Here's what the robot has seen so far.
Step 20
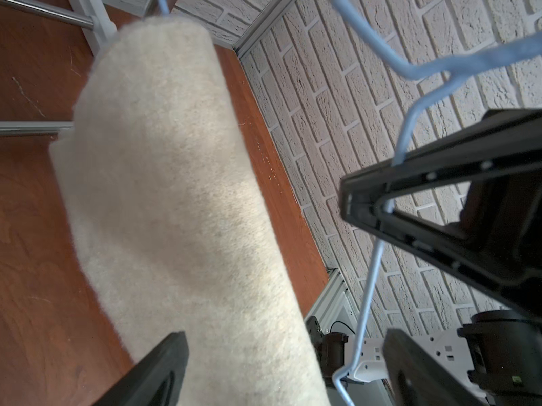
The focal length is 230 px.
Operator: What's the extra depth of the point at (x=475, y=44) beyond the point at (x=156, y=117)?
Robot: 30.2 centimeters
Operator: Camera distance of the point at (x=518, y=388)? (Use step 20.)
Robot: 22.5 centimeters
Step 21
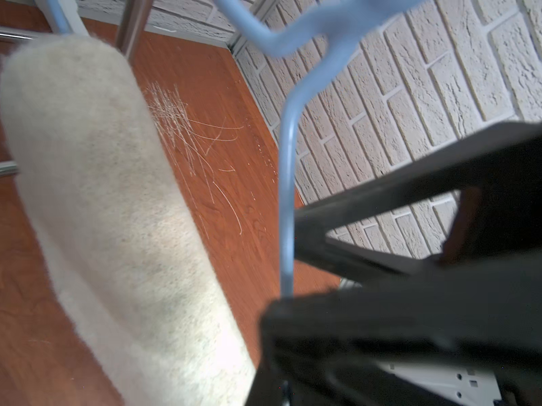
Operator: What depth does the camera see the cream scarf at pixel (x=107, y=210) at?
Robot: 12.7 centimeters
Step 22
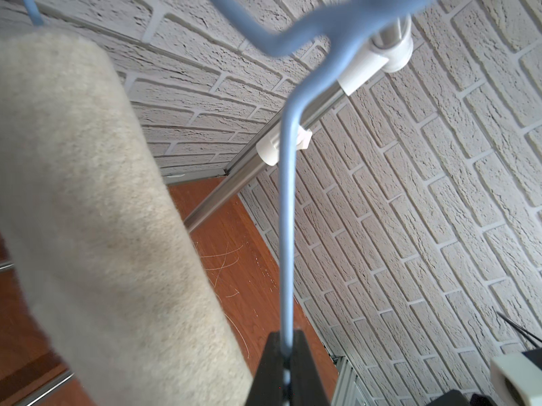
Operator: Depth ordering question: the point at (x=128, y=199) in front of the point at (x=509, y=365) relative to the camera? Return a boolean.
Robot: True
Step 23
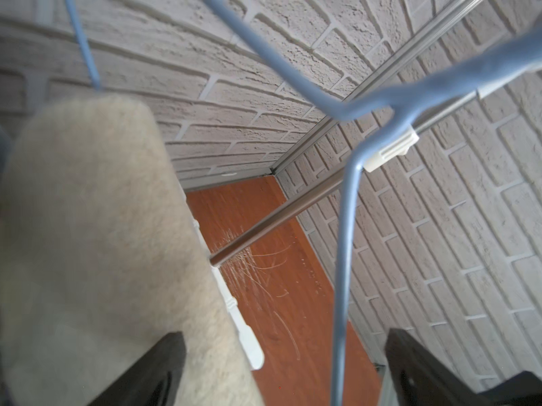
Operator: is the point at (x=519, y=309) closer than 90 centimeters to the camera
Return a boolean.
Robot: True
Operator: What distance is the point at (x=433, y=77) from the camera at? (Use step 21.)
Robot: 44.3 centimeters
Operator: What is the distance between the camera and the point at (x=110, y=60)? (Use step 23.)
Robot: 24.1 centimeters
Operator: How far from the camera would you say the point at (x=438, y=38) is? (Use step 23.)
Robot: 48.3 centimeters
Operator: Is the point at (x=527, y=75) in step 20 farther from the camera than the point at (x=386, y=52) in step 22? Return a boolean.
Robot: True
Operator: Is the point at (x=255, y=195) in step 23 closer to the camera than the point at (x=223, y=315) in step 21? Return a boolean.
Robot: False
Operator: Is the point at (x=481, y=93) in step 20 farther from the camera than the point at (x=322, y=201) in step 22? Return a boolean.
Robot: False
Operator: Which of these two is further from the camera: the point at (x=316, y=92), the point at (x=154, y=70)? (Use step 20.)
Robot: The point at (x=316, y=92)
